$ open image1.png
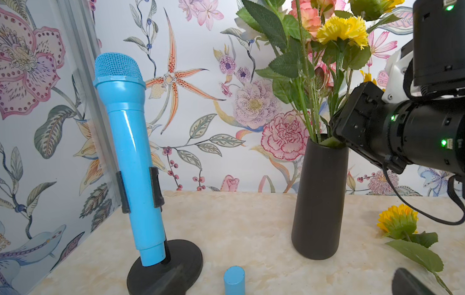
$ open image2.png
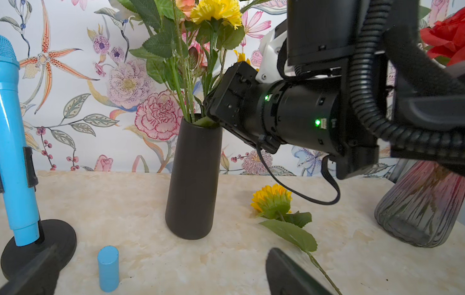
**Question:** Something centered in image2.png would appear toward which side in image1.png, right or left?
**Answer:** right

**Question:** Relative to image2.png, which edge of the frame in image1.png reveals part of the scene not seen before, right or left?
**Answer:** left

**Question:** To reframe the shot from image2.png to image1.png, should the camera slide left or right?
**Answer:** left

